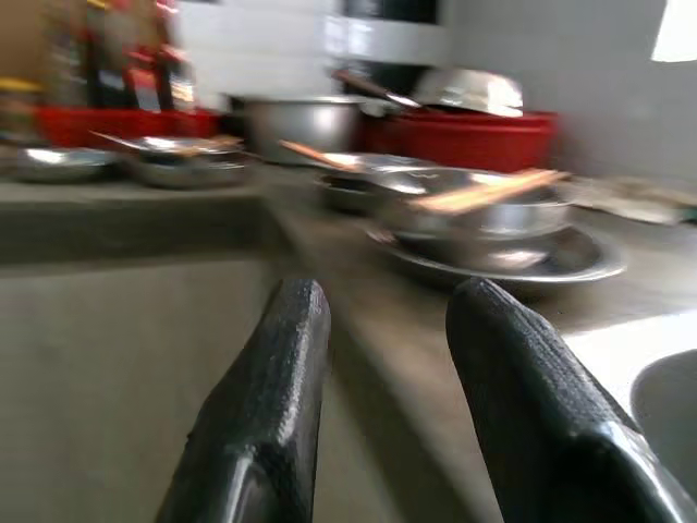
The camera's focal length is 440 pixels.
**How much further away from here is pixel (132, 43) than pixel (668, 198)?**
21.8 centimeters.

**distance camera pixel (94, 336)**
55.7 centimeters.

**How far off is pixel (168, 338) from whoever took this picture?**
58.7 centimeters.

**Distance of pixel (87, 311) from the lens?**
54.3 centimeters.

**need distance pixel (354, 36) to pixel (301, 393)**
110.4 centimeters.

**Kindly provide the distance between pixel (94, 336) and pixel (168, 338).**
8.8 centimeters.

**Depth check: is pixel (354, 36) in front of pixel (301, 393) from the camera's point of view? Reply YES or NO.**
NO.

